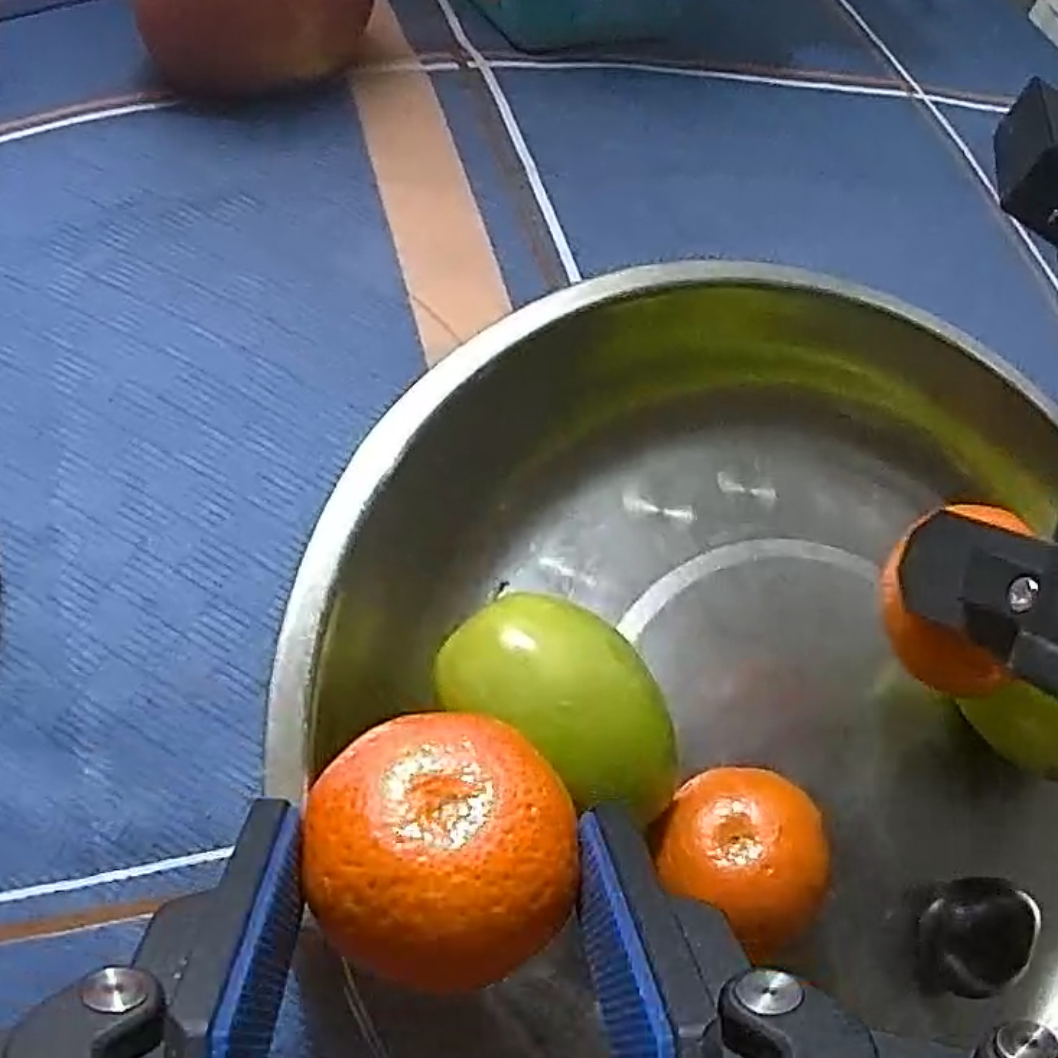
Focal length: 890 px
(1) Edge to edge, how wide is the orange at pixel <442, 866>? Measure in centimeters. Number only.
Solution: 3.6
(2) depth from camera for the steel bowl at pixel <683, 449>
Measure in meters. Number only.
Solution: 0.210
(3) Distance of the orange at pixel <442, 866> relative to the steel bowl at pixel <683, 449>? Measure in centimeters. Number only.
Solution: 13.9
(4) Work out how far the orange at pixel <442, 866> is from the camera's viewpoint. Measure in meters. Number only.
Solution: 0.104
